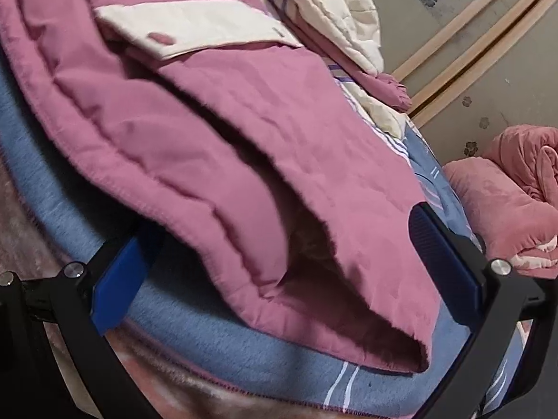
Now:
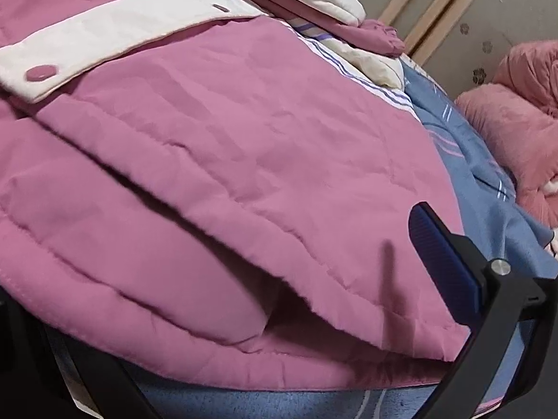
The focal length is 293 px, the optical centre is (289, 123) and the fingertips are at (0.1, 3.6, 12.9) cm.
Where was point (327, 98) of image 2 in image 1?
[348, 126]
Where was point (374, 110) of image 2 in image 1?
[378, 147]
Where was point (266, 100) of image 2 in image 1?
[315, 112]
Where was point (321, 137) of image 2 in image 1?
[344, 150]
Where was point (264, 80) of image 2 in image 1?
[313, 97]
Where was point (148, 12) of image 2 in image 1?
[231, 18]
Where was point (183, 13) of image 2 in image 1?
[256, 28]
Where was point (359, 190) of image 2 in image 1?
[365, 194]
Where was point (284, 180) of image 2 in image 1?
[323, 169]
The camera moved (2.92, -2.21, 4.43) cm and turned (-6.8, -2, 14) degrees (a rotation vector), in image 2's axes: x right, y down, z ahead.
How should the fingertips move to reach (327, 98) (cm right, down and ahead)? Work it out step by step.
Match in image 1: (348, 126)
Lens distortion: small
Without the rotation = (348, 126) rotated by (6.8, 2, -14) degrees = (354, 75)
Shift in x = 354 - 327 = 27 px
Pixels from centre = 354 - 289 = 65 px
Depth = (focal length * move right - pixels from centre * move ahead) / shift = (293 * 2.92 - 65 * 4.43) / 27 = (855.56 - 287.95) / 27 = 567.61 / 27 = 21.0 cm
Right of the camera = (x - centre x) * depth / focal length = (327 - 289) * 21.0 / 293 = 2.7 cm
Down from the camera = (y - centre y) * depth / focal length = (98 - 123) * 21.0 / 293 = -1.8 cm
From the fingertips = (right, down, depth) - fingertips = (2.7, -1.8, 21.0) - (0.1, 3.6, 12.9) = (2.6, -5.4, 8.1) cm
Between the fingers? no
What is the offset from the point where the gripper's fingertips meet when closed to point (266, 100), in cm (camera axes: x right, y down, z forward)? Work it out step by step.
Match in image 1: (315, 112)
Lens distortion: small
Without the rotation = (315, 112) rotated by (6.8, 2, -14) degrees = (318, 70)
Shift in x = 318 - 266 = 52 px
Pixels from centre = 318 - 289 = 29 px
Depth = (focal length * move right - pixels from centre * move ahead) / shift = (293 * 2.92 - 29 * 4.43) / 52 = (855.56 - 128.47) / 52 = 727.09 / 52 = 14.0 cm
Right of the camera = (x - centre x) * depth / focal length = (266 - 289) * 14.0 / 293 = -1.1 cm
Down from the camera = (y - centre y) * depth / focal length = (100 - 123) * 14.0 / 293 = -1.1 cm
From the fingertips = (right, down, depth) - fingertips = (-1.1, -1.1, 14.0) - (0.1, 3.6, 12.9) = (-1.2, -4.7, 1.1) cm
Between the fingers? no
